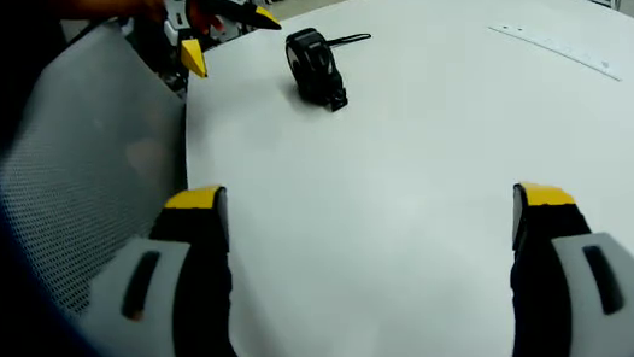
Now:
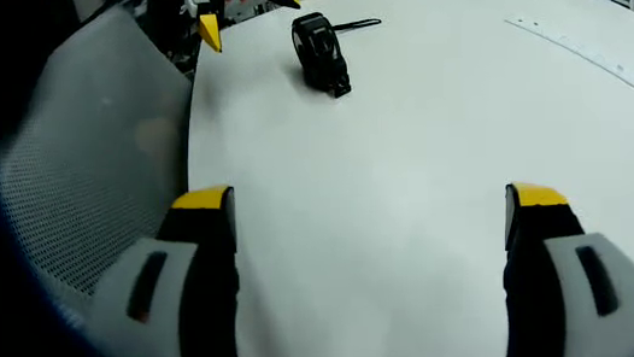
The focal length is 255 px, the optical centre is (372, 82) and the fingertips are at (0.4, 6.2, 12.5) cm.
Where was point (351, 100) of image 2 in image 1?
[347, 113]
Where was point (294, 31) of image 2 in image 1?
[289, 47]
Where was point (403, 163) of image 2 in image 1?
[404, 170]
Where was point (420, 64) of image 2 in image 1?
[412, 75]
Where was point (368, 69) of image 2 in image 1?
[362, 82]
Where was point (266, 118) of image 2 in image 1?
[264, 134]
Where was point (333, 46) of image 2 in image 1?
[328, 60]
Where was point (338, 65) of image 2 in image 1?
[333, 79]
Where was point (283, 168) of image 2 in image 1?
[284, 182]
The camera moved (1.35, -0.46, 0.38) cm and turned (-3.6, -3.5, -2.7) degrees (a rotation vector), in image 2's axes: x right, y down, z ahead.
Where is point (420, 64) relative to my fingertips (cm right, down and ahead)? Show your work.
In image 1: (412, 75)
Lens distortion: small
Corrected for the turn = (412, 75) rotated by (3.6, 3.5, 2.7) degrees = (429, 61)
Disparity in x = 429 - 420 = 9 px, too small to triangulate
Depth ~ 35.2 cm
Right of the camera = (x - centre x) * depth / focal length = (420 - 372) * 35.2 / 255 = 6.6 cm
Down from the camera = (y - centre y) * depth / focal length = (64 - 82) * 35.2 / 255 = -2.5 cm
Offset = (right, down, depth) - fingertips = (6.6, -2.5, 35.2) - (0.4, 6.2, 12.5) = (6.2, -8.7, 22.7) cm
Between the fingers? no
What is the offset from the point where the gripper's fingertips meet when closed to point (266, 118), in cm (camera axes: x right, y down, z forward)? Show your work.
In image 1: (264, 134)
Lens distortion: too large to triangulate
Depth ~ 28.7 cm
Right of the camera ~ -12.8 cm
Down from the camera ~ 4.4 cm
Offset = (right, down, depth) - fingertips = (-12.8, 4.4, 28.7) - (0.4, 6.2, 12.5) = (-13.2, -1.8, 16.2) cm
Between the fingers? no
